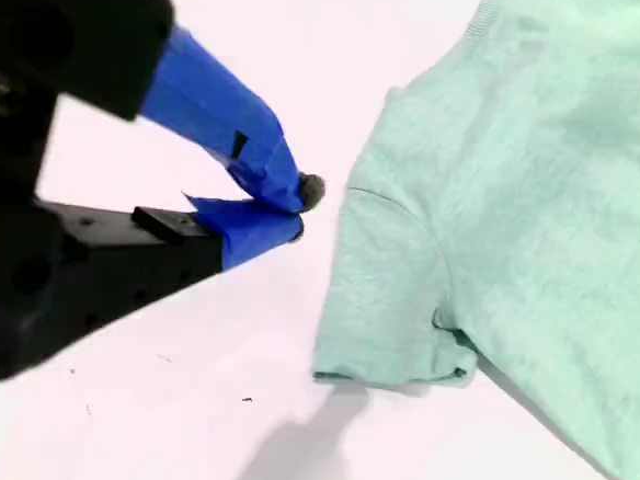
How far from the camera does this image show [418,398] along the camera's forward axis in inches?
5.95

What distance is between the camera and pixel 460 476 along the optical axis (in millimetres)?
133

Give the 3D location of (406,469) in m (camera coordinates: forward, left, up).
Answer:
(0.143, -0.029, -0.078)

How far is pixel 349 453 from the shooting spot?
0.511 ft

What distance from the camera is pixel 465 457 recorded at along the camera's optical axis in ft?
0.44

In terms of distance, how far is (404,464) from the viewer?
0.14 m

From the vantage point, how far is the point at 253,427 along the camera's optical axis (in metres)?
0.18

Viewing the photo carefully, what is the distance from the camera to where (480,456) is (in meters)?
0.13

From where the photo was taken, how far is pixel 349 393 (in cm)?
16.5

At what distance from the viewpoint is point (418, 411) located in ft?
0.49

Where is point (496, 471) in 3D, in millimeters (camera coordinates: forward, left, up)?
(129, -54, -71)
